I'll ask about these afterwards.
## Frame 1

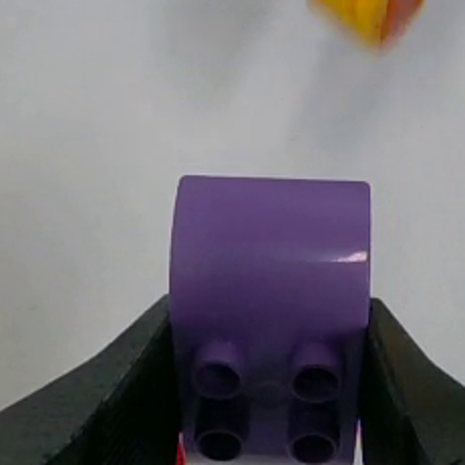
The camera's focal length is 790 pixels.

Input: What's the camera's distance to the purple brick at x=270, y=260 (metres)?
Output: The purple brick at x=270, y=260 sits about 0.120 meters away.
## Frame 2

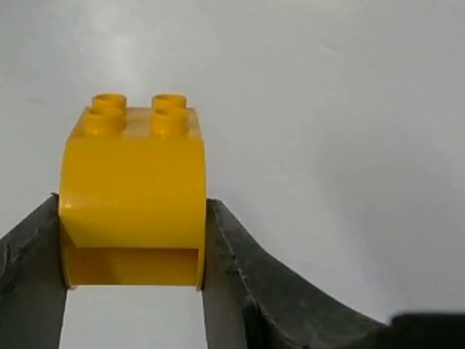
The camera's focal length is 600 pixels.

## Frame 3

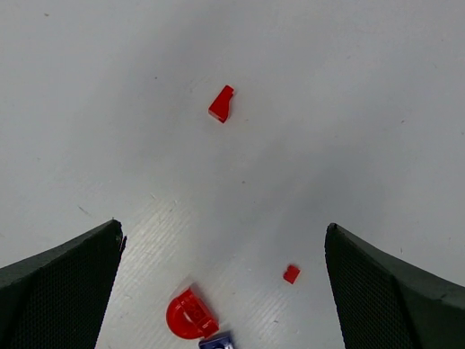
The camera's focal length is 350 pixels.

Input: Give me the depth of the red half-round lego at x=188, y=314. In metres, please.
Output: Close to 0.330 meters.
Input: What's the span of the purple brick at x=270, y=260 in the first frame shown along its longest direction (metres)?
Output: I'd put the purple brick at x=270, y=260 in the first frame shown at 0.050 meters.
